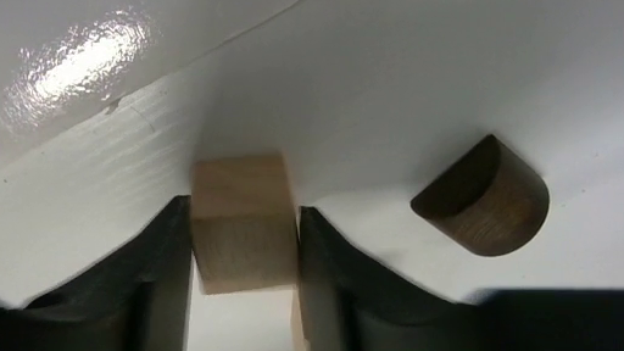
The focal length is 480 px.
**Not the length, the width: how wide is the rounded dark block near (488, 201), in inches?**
about 1.3 inches

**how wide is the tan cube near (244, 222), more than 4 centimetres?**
no

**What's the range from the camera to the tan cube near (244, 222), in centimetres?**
about 12.8 centimetres

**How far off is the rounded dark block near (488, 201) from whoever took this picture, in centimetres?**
about 14.3 centimetres

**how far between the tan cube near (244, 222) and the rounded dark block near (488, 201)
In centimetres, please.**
about 7.4 centimetres

